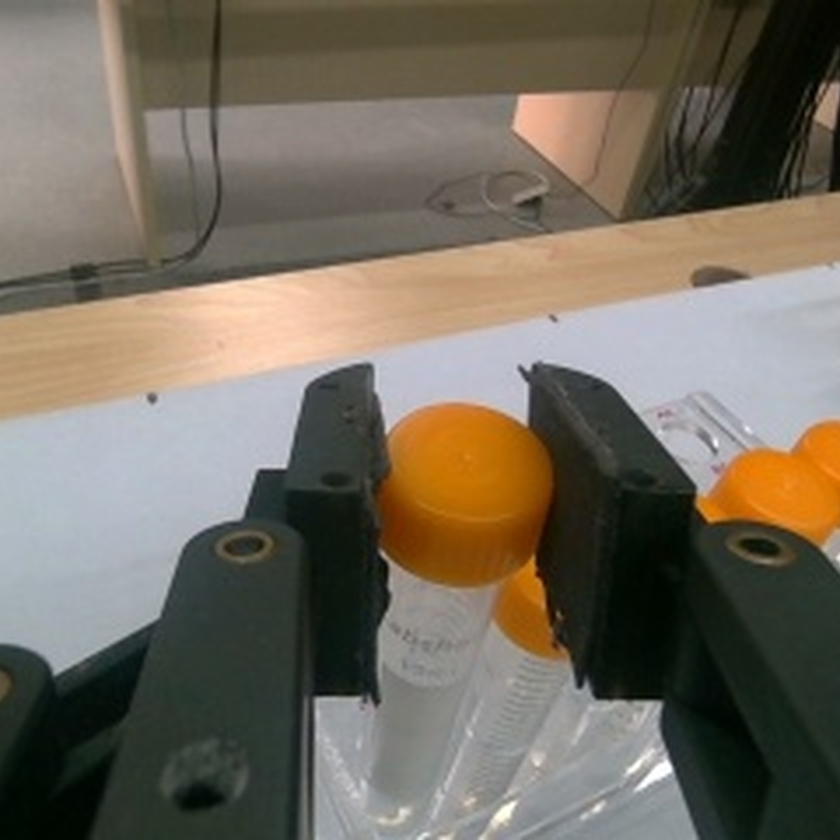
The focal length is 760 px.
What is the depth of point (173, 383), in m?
0.354
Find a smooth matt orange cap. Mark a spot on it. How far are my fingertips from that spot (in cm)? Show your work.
Where the fingertips would meet: pixel (441, 433), depth ≈ 11.2 cm
Smooth matt orange cap: pixel (775, 491), depth ≈ 13.8 cm
Forward = object depth - fingertip depth = 13.8 - 11.2 = 2.6 cm
Right of the fingertips ≈ 6.3 cm
Down from the fingertips ≈ 1.1 cm
Distance = sqrt(forward^2 + right^2 + down^2) = sqrt(2.6^2 + 6.3^2 + 1.1^2) = 6.9 cm
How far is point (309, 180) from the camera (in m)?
1.925
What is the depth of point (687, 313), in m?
0.399
